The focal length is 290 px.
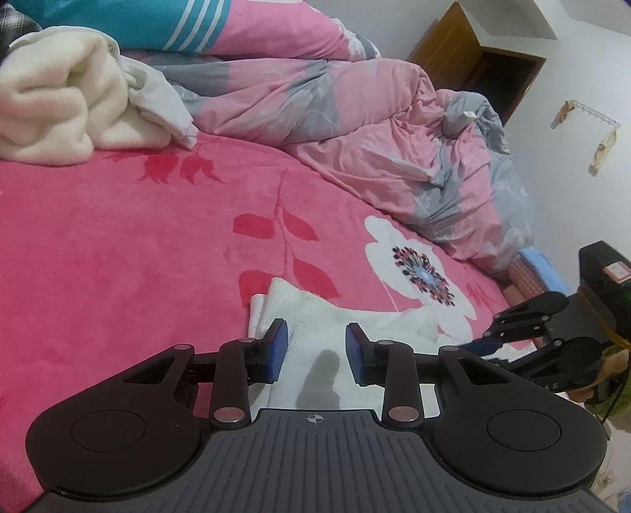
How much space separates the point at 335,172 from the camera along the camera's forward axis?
525mm

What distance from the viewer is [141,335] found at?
0.418ft

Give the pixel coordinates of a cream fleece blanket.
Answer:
[51,115]

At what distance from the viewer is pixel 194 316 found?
0.158m

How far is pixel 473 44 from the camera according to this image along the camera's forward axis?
1841mm

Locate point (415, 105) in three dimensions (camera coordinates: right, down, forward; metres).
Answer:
(0.256, -0.397, 0.654)

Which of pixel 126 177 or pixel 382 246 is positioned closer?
pixel 126 177

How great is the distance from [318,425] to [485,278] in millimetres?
757

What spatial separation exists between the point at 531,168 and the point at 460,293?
166.9 cm

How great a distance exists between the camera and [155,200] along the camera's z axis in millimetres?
222

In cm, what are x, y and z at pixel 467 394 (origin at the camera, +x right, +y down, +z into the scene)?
(4.1, 3.6, 6.6)

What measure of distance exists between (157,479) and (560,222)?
74.98 inches

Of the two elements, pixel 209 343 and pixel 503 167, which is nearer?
pixel 209 343

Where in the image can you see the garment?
(339, 324)

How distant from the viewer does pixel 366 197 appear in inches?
21.06

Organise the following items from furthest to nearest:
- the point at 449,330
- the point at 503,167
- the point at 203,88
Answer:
the point at 503,167, the point at 203,88, the point at 449,330

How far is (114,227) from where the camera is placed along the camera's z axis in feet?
0.560

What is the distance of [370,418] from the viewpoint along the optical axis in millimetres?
62

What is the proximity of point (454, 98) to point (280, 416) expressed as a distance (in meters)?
0.873

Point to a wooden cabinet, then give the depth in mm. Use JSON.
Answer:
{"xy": [485, 59], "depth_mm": 1958}
